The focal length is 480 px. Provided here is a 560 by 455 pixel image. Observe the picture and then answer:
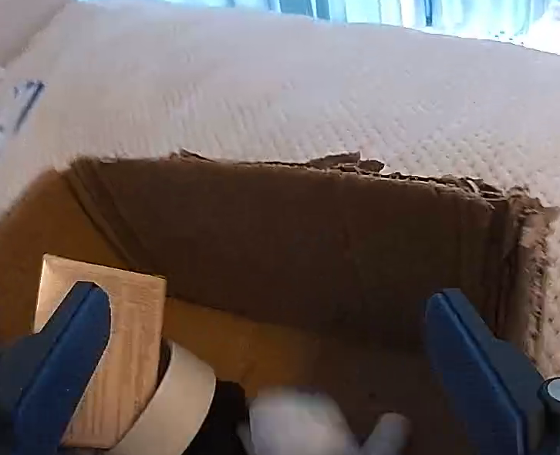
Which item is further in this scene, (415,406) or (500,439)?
(415,406)

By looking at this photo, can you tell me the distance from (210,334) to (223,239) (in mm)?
73

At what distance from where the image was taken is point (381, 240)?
0.672ft

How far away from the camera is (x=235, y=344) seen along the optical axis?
0.276m

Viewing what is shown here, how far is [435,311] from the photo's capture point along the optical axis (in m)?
0.104

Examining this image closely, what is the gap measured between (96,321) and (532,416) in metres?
0.090

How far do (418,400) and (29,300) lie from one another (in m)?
0.215

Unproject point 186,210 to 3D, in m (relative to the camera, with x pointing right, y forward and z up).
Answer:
(-0.047, 0.237, 0.008)

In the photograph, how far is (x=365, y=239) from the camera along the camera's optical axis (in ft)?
0.682

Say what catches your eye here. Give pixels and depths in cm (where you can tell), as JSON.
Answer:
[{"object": "tape roll", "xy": [170, 409]}, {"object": "white quilted bedspread", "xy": [425, 108]}, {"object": "open cardboard box", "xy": [309, 231], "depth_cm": 21.7}, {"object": "barcode carton", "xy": [116, 339]}]

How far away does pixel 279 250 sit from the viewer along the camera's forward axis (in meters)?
0.232

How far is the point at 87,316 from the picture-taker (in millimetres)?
96

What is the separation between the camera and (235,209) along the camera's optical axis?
22.4cm

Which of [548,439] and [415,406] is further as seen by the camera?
[415,406]

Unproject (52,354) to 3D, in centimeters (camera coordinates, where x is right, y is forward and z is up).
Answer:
(-4.2, 8.0, -2.5)

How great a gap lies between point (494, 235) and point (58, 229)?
0.720 ft

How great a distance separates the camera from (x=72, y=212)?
250 millimetres

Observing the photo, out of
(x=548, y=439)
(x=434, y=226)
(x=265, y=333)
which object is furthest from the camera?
(x=265, y=333)
